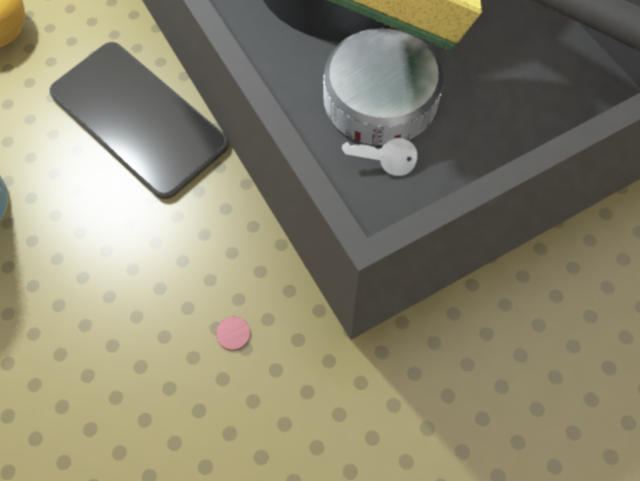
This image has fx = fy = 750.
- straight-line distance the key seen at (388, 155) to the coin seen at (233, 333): 17 cm
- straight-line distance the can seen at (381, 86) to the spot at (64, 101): 24 cm
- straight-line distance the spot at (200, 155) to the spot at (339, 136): 10 cm
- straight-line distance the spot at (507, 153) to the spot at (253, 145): 19 cm
